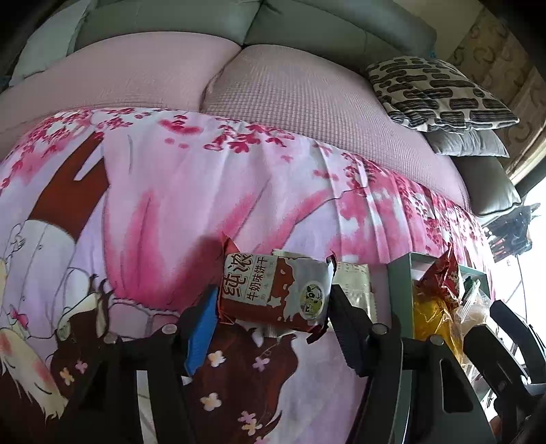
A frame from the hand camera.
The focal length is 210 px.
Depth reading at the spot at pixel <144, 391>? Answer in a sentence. In camera coordinates, the spot at pixel <144, 391> has a depth of 8.6 centimeters.
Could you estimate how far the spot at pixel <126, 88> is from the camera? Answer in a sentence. The estimated depth of the spot at pixel <126, 88> from the camera is 20.9 centimeters.
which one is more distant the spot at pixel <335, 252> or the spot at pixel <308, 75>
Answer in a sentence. Out of the spot at pixel <335, 252> and the spot at pixel <308, 75>, the one further from the camera is the spot at pixel <308, 75>.
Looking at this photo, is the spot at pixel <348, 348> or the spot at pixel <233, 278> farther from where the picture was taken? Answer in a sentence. Depth comparison of the spot at pixel <348, 348> and the spot at pixel <233, 278>: the farther is the spot at pixel <233, 278>.
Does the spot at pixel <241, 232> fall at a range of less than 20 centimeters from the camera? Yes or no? yes
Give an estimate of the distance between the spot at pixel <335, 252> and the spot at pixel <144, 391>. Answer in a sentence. In the real scene, the spot at pixel <335, 252> and the spot at pixel <144, 391> are separated by 18.1 centimeters, point to point.
